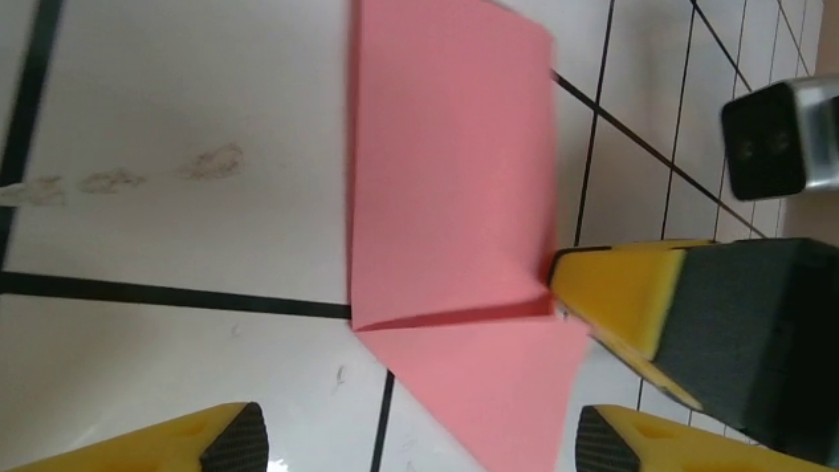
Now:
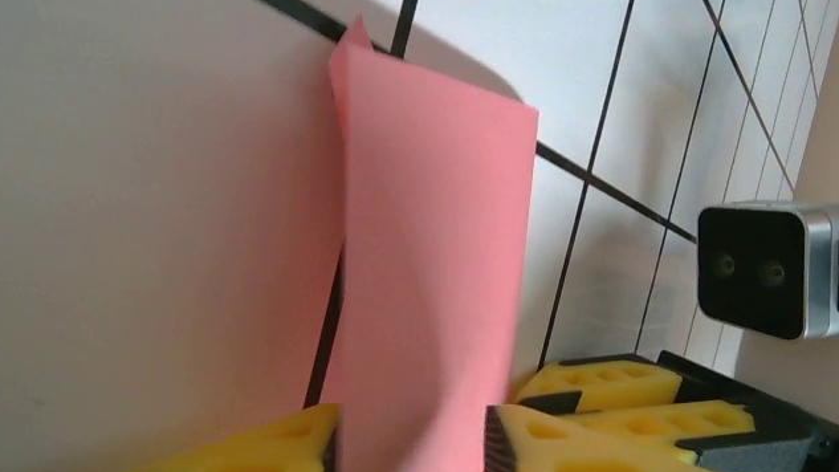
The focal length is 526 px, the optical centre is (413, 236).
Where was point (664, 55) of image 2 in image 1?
[649, 21]
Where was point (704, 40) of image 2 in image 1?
[684, 14]
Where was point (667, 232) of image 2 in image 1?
[672, 173]
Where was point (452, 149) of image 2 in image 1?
[497, 58]
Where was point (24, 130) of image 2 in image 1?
[282, 13]
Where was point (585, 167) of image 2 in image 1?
[593, 99]
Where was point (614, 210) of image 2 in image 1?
[623, 140]
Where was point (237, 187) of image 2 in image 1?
[375, 64]
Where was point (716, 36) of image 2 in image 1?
[694, 11]
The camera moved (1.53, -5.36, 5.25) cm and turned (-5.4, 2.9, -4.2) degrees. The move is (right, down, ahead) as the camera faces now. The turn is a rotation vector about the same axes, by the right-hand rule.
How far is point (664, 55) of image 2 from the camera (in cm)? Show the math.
Match in image 1: (649, 21)
Lens distortion: small
With the camera's turn undone = (649, 21) rotated by (5.4, -2.9, 4.2) degrees = (644, -16)
Disparity in y = -16 - 55 = -71 px
Pixels from centre = -16 - 236 = -252 px
Depth = (focal length * move down - pixels from centre * move ahead) / disparity = (526 * (-5.36) - (-252) * 5.25) / (-71) = (-2819.36 - (-1323)) / (-71) = -1496.36 / (-71) = 21.1 cm
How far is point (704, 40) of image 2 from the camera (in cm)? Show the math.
Match in image 1: (684, 14)
Lens distortion: small
With the camera's turn undone = (684, 14) rotated by (5.4, -2.9, 4.2) degrees = (679, -20)
Disparity in y = -20 - 40 = -60 px
Pixels from centre = -20 - 236 = -256 px
Depth = (focal length * move down - pixels from centre * move ahead) / disparity = (526 * (-5.36) - (-256) * 5.25) / (-60) = (-2819.36 - (-1344)) / (-60) = -1475.36 / (-60) = 24.6 cm
